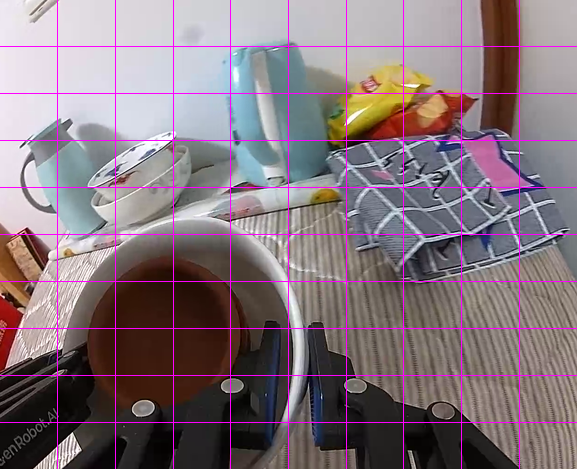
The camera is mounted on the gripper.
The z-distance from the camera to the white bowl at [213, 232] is 13 centimeters.
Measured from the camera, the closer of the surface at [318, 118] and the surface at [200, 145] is the surface at [318, 118].
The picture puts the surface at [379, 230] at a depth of 26 centimeters.
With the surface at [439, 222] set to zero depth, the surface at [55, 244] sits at 44 centimeters.
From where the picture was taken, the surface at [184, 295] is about 12 centimeters away.
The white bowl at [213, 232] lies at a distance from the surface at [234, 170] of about 40 centimeters.
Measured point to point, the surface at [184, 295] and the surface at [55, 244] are 89 centimeters apart.
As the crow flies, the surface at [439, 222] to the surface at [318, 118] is 23 centimeters.
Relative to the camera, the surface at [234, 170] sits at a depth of 50 centimeters.
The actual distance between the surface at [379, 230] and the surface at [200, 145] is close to 41 centimeters.
